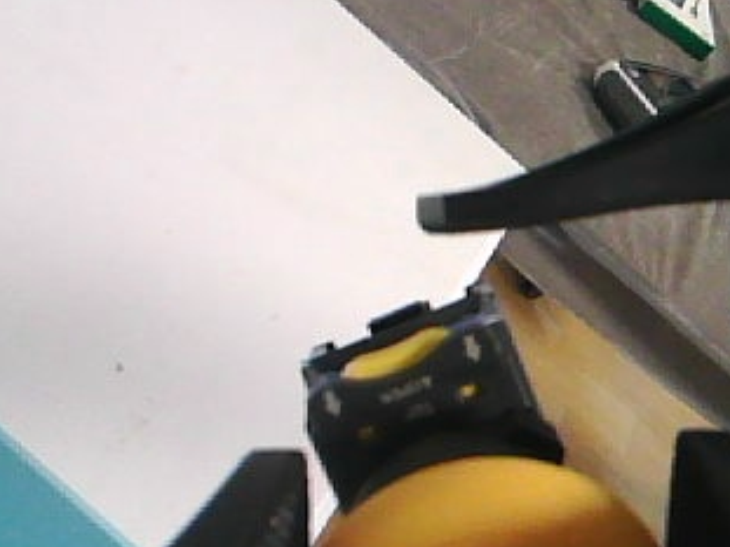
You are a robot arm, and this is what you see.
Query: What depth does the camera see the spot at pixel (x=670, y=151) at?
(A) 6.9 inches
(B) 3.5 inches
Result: (A)
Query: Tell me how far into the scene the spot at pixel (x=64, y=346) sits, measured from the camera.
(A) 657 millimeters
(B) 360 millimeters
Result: (A)
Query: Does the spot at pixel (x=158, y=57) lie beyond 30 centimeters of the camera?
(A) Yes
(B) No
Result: (A)
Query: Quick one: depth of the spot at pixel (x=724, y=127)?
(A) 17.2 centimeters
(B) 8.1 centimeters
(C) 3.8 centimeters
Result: (A)
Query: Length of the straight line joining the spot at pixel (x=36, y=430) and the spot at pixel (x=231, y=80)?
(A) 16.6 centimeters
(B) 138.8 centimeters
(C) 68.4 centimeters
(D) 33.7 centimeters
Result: (D)
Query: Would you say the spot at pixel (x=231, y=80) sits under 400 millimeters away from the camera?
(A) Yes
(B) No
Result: (B)
